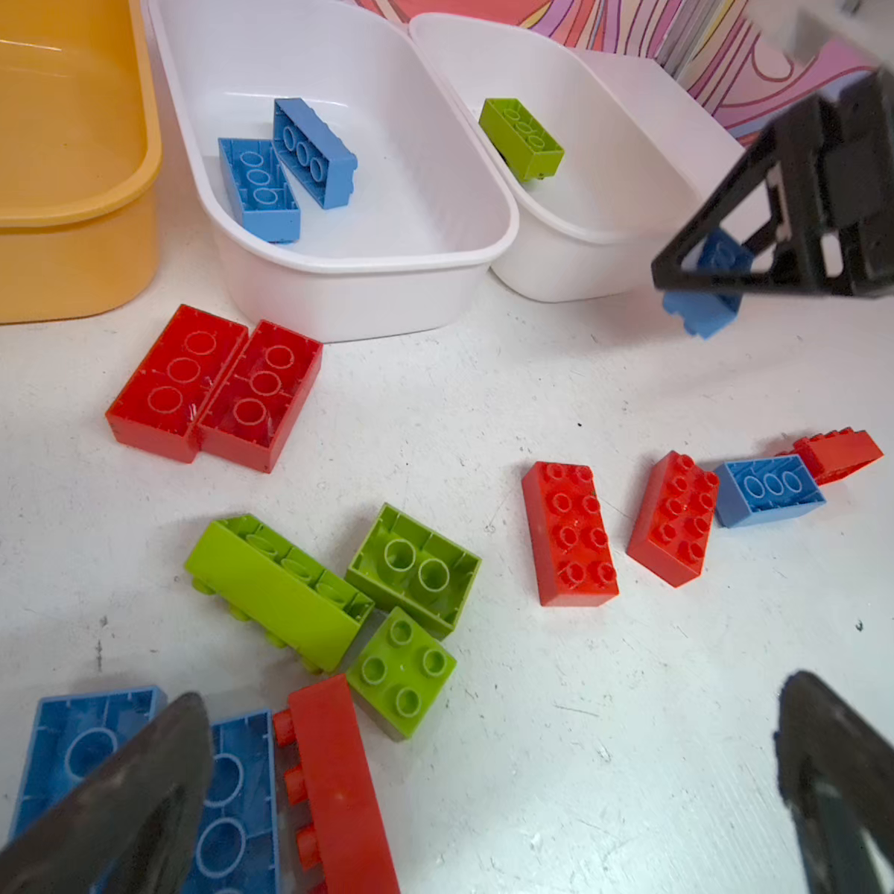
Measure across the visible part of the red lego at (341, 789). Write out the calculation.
Physical span ~ 2.6 cm
Opposite edges: (289, 803), (372, 782)
Span in pixels = sqrt((372 - 289)**2 + (803 - 782)**2) = 86 px
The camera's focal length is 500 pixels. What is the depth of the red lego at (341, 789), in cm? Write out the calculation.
Depth = focal length * physical span / span in pixels = 500 * 2.6 / 86 = 15.1 cm
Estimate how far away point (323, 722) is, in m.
0.16
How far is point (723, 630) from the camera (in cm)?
26.0
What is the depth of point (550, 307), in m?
0.35
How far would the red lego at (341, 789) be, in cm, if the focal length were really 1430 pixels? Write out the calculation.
Depth = focal length * physical span / span in pixels = 1430 * 2.6 / 86 = 43.2 cm
